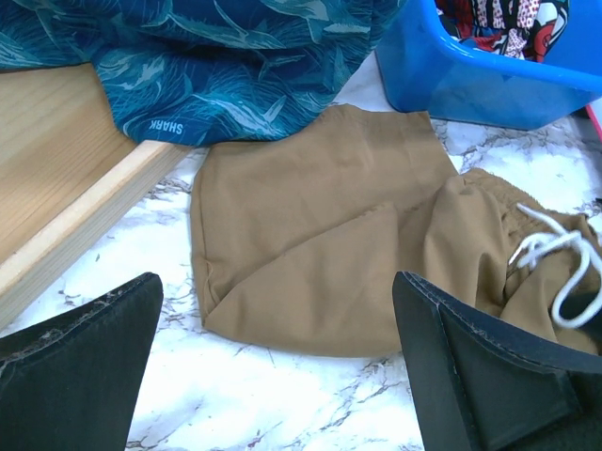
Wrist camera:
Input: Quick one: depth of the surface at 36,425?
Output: 7.5 centimeters
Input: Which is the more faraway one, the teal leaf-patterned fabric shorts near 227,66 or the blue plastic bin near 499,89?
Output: the blue plastic bin
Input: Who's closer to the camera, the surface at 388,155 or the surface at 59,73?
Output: the surface at 59,73
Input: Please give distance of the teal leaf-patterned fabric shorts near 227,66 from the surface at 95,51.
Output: 11.8 centimeters
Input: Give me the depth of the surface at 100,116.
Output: 35.9 centimeters
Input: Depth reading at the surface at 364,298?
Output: 31.7 centimeters
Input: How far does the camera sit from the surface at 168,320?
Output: 32.1 centimeters
